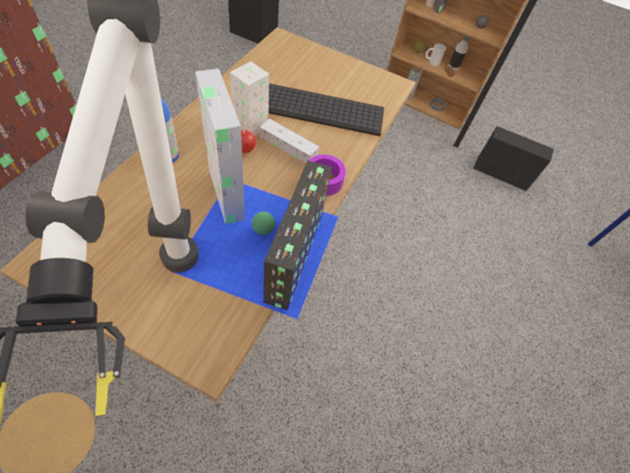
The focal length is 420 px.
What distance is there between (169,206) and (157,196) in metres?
0.032

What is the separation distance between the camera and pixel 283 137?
1.163m

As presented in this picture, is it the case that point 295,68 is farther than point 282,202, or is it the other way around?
point 295,68

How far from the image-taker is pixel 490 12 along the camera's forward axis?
2.276m

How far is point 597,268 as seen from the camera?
2157 mm

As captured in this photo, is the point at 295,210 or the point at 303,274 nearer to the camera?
the point at 295,210

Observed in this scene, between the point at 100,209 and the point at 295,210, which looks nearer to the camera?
the point at 100,209

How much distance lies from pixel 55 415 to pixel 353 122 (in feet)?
3.457

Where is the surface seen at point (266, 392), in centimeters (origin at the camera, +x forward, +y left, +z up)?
(163.4, 19.1, -61.2)

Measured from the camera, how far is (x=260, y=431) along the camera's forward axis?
5.097ft

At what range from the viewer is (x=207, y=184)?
109.0cm

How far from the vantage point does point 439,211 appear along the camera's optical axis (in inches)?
88.72

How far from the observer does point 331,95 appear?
4.428 ft

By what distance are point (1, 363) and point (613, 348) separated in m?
2.278

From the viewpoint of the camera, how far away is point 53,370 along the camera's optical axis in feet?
5.220

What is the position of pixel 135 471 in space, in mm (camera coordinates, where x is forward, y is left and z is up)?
(1441, 622, -813)

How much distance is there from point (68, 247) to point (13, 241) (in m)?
1.723

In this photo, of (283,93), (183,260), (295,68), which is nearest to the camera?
(183,260)

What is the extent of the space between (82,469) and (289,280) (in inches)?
47.72

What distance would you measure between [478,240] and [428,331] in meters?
0.619

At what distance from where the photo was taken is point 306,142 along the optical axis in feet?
3.814

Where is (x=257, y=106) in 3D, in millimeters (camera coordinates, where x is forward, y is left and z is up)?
(1130, 158, 355)

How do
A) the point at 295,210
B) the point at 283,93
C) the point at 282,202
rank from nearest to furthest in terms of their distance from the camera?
the point at 295,210, the point at 282,202, the point at 283,93
